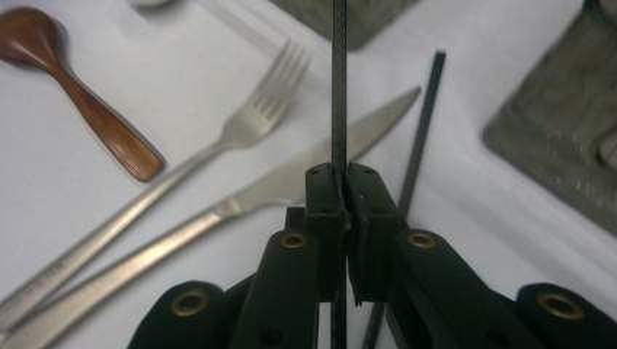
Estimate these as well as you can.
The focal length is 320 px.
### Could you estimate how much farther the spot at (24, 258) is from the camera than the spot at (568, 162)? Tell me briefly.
Approximately 2.3 cm.

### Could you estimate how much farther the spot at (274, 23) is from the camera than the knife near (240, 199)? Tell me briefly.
Approximately 5.2 cm.

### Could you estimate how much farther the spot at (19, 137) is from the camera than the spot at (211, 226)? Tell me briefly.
Approximately 3.2 cm.

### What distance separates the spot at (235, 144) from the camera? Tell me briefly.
Around 16.9 cm.

